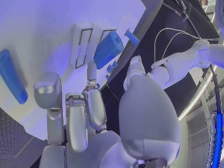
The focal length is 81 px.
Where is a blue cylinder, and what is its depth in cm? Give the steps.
Pixel: (109, 48)
Edges: (93, 59), (120, 38)
Span in the image = √((120 - 93)² + (59 - 38)²) = 34 px
Real span ≈ 5.1 cm
Depth = focal length · real span / span in the image = 81 · 5.1 / 34 = 12.1 cm
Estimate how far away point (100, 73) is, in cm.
27.2
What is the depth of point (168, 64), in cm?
30.6
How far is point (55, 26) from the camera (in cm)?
6.4
